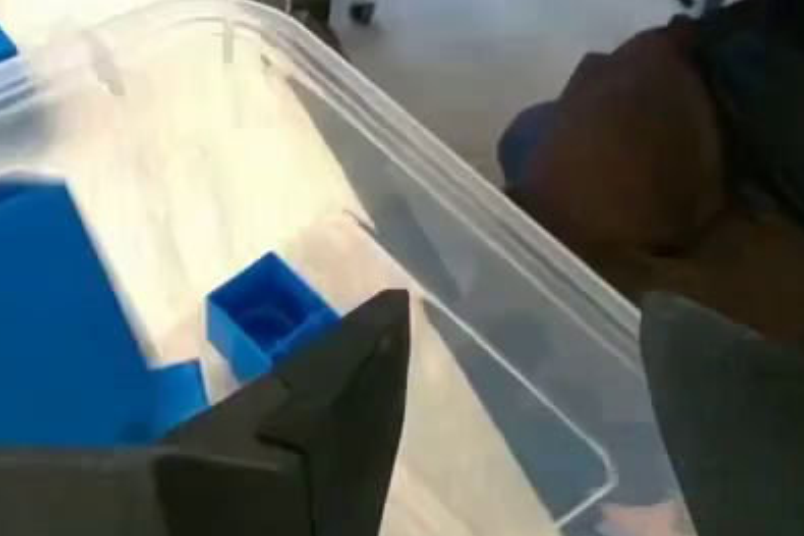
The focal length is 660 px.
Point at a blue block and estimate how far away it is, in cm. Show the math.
Position in the image: (269, 312)
Edge pixels: (217, 347), (306, 286)
Size in pixels = √((306 − 217)² + (347 − 286)²) = 108 px
Real size ≈ 3.9 cm
Distance = focal length × real size / size in pixels = 660 × 3.9 / 108 = 23.8 cm
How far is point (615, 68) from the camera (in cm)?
74.3
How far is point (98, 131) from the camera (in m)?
0.34
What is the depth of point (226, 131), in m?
0.35
